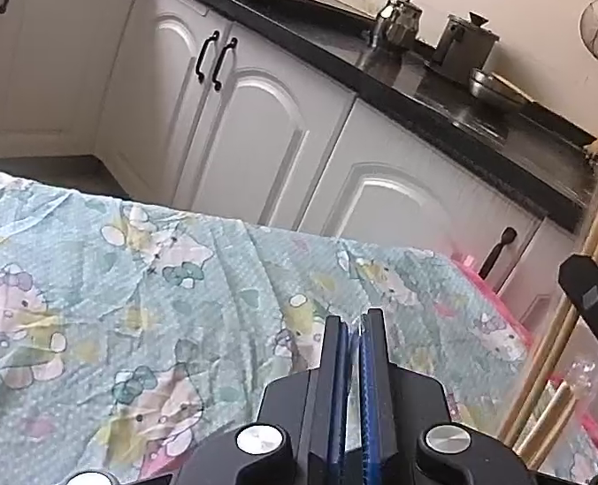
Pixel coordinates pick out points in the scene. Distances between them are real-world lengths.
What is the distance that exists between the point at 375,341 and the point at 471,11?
1.411 meters

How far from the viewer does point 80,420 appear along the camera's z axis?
0.347 metres

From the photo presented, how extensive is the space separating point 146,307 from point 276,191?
0.650 meters

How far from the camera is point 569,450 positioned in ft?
1.599

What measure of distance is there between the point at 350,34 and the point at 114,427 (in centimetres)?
112.8

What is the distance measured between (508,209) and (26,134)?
1291 mm

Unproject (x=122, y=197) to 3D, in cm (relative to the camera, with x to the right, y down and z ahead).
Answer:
(-51.1, -12.5, 151.9)

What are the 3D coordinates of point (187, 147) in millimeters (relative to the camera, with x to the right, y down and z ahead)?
(-268, -224, 1281)

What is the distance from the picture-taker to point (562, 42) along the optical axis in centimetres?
114.8

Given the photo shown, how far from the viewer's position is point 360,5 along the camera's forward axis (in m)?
1.525

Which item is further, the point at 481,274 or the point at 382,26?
the point at 382,26

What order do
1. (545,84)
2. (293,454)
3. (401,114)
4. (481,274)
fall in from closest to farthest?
(293,454), (481,274), (401,114), (545,84)

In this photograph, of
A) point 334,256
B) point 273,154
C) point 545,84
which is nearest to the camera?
point 334,256

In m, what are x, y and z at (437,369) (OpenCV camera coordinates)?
(0.142, 0.134, 0.546)

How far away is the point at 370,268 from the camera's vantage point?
2.208 ft

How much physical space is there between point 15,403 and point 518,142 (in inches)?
32.97

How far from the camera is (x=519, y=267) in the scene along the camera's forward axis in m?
0.762

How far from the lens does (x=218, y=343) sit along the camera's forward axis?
0.466 meters

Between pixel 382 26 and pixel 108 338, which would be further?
pixel 382 26

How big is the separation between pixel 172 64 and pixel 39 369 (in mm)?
1066

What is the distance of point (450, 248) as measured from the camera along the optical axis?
2.757 ft

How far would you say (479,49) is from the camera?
1.196 m

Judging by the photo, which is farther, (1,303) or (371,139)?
(371,139)
